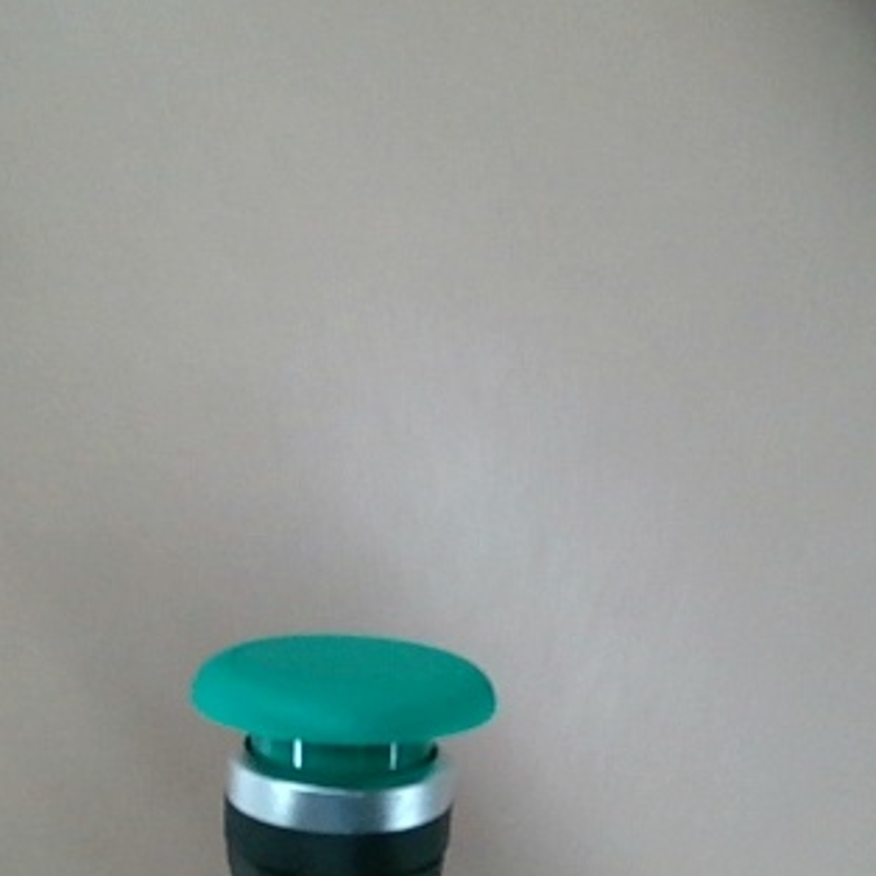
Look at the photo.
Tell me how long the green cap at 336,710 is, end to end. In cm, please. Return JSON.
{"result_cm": 3.6}
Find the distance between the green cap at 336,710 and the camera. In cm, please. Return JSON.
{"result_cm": 12.5}
